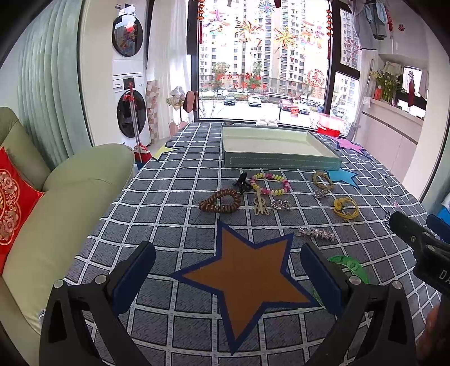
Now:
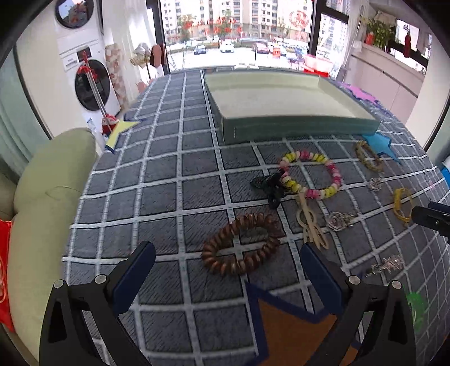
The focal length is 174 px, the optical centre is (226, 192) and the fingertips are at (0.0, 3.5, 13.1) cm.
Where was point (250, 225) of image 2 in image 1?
[225, 194]
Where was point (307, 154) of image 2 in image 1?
[270, 175]
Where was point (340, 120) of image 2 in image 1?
[302, 158]
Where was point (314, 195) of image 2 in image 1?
[267, 192]
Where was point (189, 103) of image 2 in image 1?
[210, 144]
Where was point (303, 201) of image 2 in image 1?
[258, 193]
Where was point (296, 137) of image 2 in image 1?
[269, 168]
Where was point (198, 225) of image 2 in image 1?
[201, 196]
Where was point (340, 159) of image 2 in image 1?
[296, 180]
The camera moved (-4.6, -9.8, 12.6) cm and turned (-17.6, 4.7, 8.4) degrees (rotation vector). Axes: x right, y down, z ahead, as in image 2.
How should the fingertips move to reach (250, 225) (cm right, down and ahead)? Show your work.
Same point in image 1: (225, 194)
Lens distortion: small
Without the rotation = (225, 194) rotated by (17.6, -4.7, -8.4) degrees = (207, 140)
Shift in y = 140 - 225 = -85 px
Pixels from centre = 140 - 192 = -52 px
Depth = (focal length · move down - pixels from centre · move ahead) / shift = (174 · (-9.8) - (-52) · 12.6) / (-85) = (-1705.2 - (-655.2)) / (-85) = -1050 / (-85) = 12.4 cm
Right of the camera = (x - centre x) · depth / focal length = (250 - 226) · 12.4 / 174 = 1.7 cm
Down from the camera = (y - centre y) · depth / focal length = (225 - 192) · 12.4 / 174 = 2.4 cm
Offset = (right, down, depth) - fingertips = (1.7, 2.4, 12.4) - (0.0, 3.5, 13.1) = (1.7, -1.1, -0.7) cm
Between the fingers? maybe
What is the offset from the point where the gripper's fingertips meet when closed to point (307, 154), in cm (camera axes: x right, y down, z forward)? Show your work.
Same point in image 1: (270, 175)
Lens distortion: too large to triangulate
Depth ≈ 18.2 cm
Right of the camera ≈ 9.3 cm
Down from the camera ≈ -4.3 cm
Offset = (right, down, depth) - fingertips = (9.3, -4.3, 18.2) - (0.0, 3.5, 13.1) = (9.3, -7.8, 5.1) cm
Between the fingers? no
